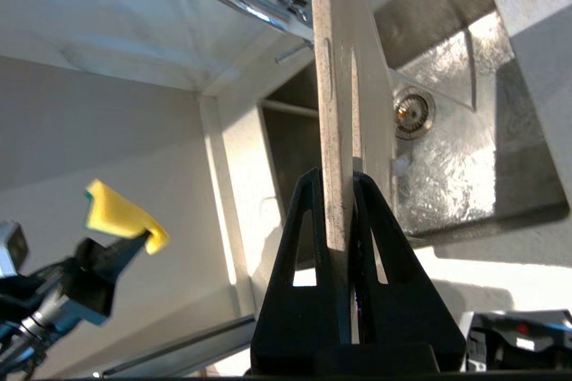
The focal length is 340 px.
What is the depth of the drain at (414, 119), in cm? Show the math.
True span ~ 11.0 cm
Opposite edges: (413, 87), (416, 137)
Apparent span = sqrt((416 - 413)**2 + (137 - 87)**2) = 50 px
Distance from the camera = focal length * true span / apparent span = 340 * 11.0 / 50 = 74.8 cm
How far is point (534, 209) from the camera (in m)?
0.55
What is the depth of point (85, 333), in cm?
61.9
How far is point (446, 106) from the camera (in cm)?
68.4
